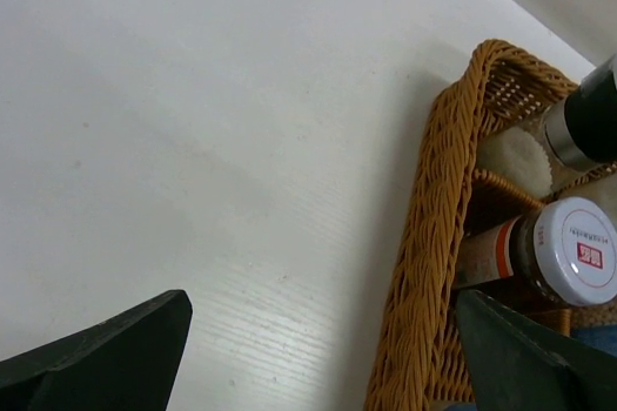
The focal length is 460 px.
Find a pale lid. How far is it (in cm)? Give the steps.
Position in the image: (577, 244)
Edge pixels: (562, 201), (596, 304)
Size in the image = sqrt((596 - 562)^2 + (304 - 201)^2) = 108 px
True size ≈ 5.8 cm
Distance from the camera = focal length * true size / size in the image = 460 * 5.8 / 108 = 24.7 cm
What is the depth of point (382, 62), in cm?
36.1
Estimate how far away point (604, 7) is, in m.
0.486
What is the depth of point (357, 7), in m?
0.364
